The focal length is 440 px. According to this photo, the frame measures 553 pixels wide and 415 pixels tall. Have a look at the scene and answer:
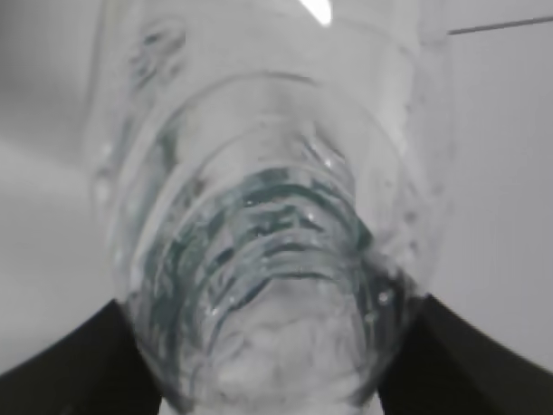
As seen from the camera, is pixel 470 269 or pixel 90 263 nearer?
pixel 90 263

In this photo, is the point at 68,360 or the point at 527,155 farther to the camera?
the point at 527,155

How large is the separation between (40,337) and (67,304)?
0.02 meters

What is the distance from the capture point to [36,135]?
0.659 ft

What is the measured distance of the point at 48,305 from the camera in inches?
8.14

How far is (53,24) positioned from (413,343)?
207 millimetres

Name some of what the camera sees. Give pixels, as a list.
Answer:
- ribbed bottle [272, 244]

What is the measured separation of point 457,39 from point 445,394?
0.47m

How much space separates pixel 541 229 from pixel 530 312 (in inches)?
2.71

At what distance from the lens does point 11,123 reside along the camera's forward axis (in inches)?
7.60

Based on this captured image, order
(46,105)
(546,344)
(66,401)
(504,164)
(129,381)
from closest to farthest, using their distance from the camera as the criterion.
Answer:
1. (66,401)
2. (129,381)
3. (46,105)
4. (546,344)
5. (504,164)

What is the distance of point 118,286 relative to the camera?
22.9cm

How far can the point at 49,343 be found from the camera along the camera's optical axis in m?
0.21

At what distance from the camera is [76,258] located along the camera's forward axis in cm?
21.6

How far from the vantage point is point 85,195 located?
218 mm

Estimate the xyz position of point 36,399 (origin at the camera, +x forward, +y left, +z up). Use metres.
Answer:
(0.063, 0.033, -0.026)

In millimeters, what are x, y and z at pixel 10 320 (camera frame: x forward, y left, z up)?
(195, 115, -49)

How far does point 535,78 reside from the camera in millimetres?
405
